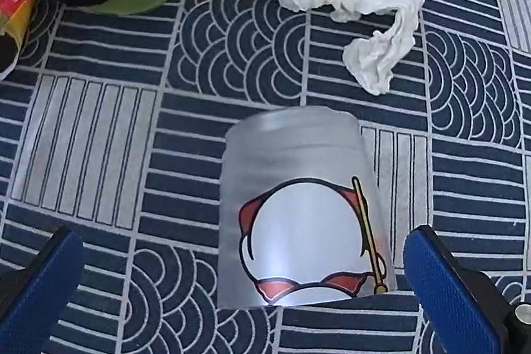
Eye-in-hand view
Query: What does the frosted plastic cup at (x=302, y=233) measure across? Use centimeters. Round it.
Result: ~6 cm.
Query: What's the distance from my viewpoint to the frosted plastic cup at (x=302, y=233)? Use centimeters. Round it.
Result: ~12 cm.
